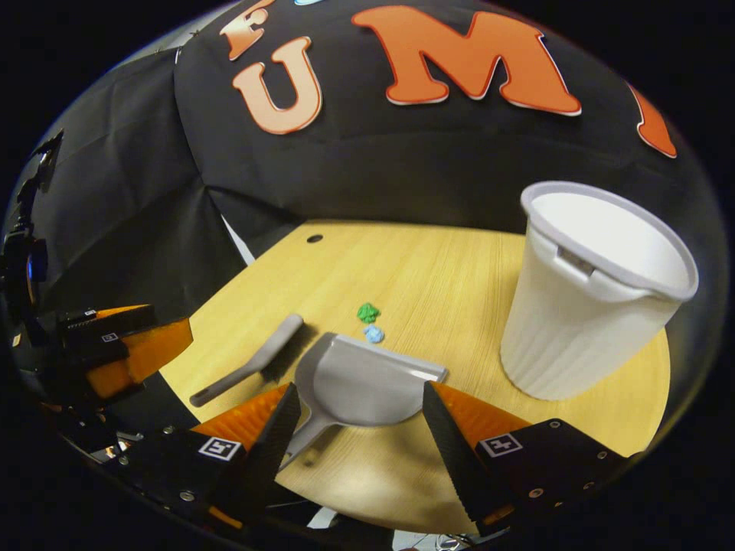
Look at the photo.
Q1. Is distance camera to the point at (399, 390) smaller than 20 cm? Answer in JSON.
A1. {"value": false}

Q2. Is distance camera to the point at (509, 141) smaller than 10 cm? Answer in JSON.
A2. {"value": false}

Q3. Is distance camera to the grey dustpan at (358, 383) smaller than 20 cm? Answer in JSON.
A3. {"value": false}

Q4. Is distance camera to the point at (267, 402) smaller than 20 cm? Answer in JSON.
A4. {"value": true}

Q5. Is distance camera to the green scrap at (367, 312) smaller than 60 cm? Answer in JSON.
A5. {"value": true}

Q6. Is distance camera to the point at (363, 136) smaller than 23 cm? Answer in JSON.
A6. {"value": false}

